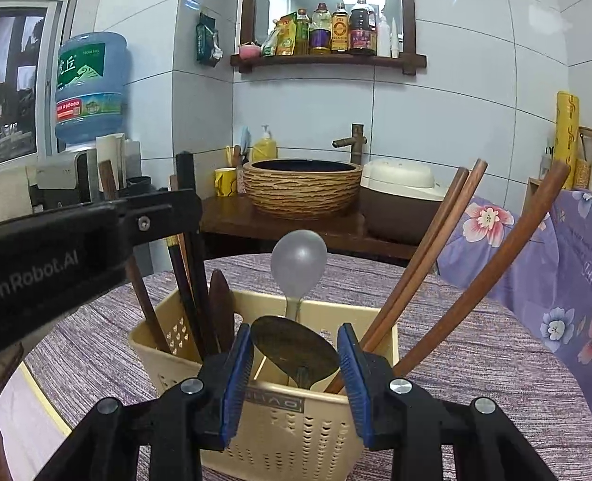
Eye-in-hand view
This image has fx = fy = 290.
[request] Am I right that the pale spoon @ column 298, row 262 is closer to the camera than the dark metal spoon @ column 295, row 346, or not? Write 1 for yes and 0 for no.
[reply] 0
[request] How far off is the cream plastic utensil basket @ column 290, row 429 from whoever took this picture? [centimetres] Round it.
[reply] 13
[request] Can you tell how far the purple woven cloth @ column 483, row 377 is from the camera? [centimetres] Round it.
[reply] 28
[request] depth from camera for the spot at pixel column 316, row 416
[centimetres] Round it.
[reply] 12
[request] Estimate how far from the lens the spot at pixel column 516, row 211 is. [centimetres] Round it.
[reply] 97
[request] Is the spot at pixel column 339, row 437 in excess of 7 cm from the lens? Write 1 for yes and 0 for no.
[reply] 1
